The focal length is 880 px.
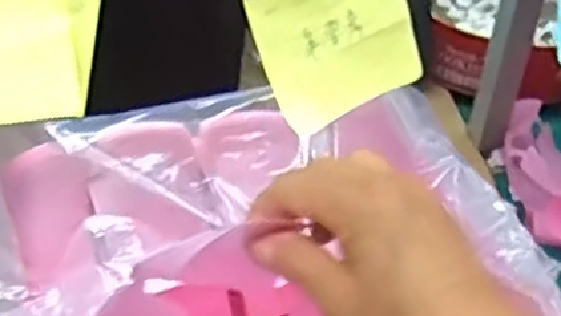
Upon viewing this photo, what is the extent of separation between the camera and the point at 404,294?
0.345 metres

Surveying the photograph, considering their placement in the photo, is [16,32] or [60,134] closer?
[16,32]

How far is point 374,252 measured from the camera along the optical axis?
0.353 m

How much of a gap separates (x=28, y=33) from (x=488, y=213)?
29.1 centimetres

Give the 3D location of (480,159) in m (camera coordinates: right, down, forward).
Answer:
(0.208, 0.002, 0.913)

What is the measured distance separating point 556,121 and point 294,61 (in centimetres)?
64.9

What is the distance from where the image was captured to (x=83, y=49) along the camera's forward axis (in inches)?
14.95

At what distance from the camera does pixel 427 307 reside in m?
0.343

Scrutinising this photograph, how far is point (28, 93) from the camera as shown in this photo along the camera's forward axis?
378 mm

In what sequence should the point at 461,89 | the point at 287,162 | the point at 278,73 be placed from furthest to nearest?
the point at 461,89, the point at 287,162, the point at 278,73

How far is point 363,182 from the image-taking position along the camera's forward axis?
1.208ft

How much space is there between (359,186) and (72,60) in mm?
135

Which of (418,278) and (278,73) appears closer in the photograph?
(418,278)

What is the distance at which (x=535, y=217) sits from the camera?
0.825 m

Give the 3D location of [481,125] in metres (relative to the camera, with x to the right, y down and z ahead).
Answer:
(0.209, -0.034, 0.911)

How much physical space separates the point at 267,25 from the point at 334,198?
8.6 centimetres

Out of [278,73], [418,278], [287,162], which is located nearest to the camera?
[418,278]

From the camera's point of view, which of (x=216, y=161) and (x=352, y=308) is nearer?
(x=352, y=308)

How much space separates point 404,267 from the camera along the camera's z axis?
34.9 cm

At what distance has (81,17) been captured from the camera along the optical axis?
37.6 centimetres

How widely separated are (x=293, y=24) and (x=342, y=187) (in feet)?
0.271

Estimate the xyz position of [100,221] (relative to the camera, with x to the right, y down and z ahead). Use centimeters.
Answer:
(-11.5, 4.0, 56.0)

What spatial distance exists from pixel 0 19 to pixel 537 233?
57.6 centimetres
